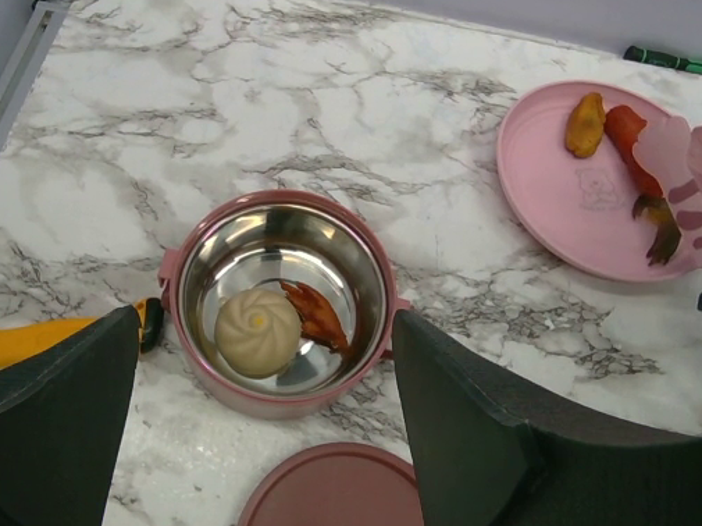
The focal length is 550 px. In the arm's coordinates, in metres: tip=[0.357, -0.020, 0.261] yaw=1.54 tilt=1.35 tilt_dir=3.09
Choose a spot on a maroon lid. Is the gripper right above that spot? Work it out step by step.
Maroon lid: at (335, 511)
Spot straight below the gripper: (246, 447)
Error right in the picture ≈ 0.059 m
Error up in the picture ≈ -0.039 m
Picture right, in the arm's axes = (cos(yaw), sin(yaw)) = (cos(1.54), sin(1.54)) = (0.031, 1.000)
Picture up, in the arm's axes = (-sin(yaw), cos(yaw)) = (-1.000, 0.031)
Move = error right × picture right + error up × picture up = 0.059 × (0.031, 1.000) + (-0.039) × (-1.000, 0.031) = (0.041, 0.058) m
New position = tip + move = (0.357, -0.020) + (0.041, 0.058) = (0.398, 0.038) m
Distance to move = √(0.041² + 0.058²) = 0.071 m
Lined up (within 0.02 m)? 0.071 ≥ 0.02, so no
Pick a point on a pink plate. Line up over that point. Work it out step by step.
Pink plate: at (570, 201)
Spot straight below the gripper: (246, 447)
Error right in the picture ≈ 0.273 m
Error up in the picture ≈ 0.202 m
Picture right, in the arm's axes = (cos(yaw), sin(yaw)) = (cos(1.54), sin(1.54)) = (0.031, 1.000)
Picture up, in the arm's axes = (-sin(yaw), cos(yaw)) = (-1.000, 0.031)
Move = error right × picture right + error up × picture up = 0.273 × (0.031, 1.000) + 0.202 × (-1.000, 0.031) = (-0.194, 0.279) m
New position = tip + move = (0.357, -0.020) + (-0.194, 0.279) = (0.163, 0.259) m
Distance to move = √((-0.194)² + 0.279²) = 0.340 m
Lined up before moving (within 0.02 m)? 0.340 ≥ 0.02, so no
